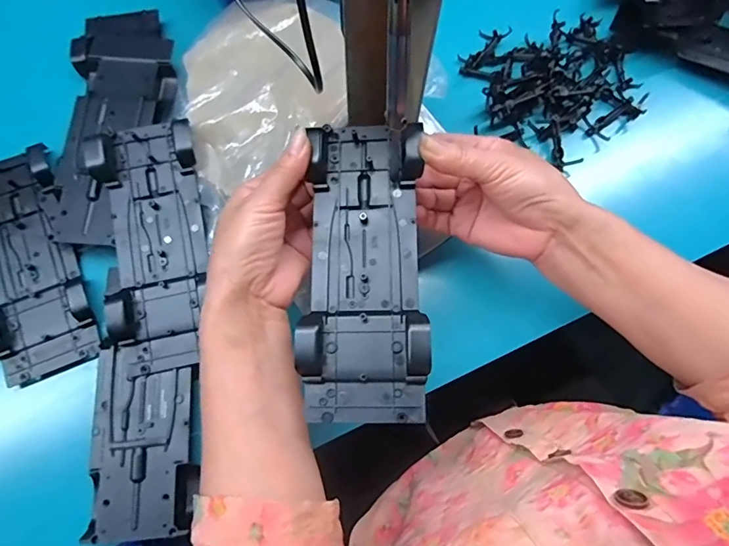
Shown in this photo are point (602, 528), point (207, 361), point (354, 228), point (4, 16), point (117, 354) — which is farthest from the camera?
point (4, 16)

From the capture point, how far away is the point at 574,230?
0.292m

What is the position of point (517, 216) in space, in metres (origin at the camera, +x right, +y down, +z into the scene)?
(0.100, -0.037, 0.297)

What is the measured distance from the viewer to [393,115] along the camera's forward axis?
0.853ft

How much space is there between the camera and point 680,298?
0.290 meters

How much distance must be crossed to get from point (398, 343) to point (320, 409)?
0.061m

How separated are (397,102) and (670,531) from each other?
0.252m

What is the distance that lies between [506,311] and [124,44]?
0.408 metres

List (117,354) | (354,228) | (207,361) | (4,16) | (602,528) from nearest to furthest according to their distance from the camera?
(602,528) → (207,361) → (354,228) → (117,354) → (4,16)

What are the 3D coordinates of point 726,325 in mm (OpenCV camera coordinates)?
(226, 33, 283)

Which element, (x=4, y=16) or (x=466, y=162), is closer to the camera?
(x=466, y=162)

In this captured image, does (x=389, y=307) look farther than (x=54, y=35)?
No

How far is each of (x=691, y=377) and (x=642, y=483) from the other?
4.41 inches

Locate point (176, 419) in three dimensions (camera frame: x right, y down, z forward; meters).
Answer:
(-0.134, 0.105, 0.323)

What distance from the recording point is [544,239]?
0.298 metres

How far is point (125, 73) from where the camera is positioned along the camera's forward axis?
1.279 ft

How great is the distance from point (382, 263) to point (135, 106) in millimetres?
257

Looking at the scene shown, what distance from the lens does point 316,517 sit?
0.260 meters

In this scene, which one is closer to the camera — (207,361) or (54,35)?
(207,361)

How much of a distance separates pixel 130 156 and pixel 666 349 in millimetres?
421

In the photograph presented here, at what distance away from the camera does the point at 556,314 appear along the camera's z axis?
0.370m

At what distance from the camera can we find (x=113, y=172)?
1.172 ft

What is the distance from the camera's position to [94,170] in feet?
1.125
